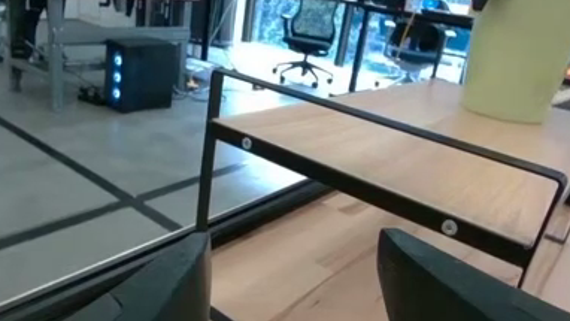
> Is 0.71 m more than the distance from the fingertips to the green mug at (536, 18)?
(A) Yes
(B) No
A
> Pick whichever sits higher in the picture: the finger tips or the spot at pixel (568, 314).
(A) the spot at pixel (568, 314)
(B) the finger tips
B
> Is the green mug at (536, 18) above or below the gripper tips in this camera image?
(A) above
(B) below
A
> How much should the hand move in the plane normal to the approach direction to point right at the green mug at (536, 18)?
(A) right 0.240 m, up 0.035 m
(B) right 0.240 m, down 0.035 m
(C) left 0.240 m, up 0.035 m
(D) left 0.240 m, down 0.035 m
A
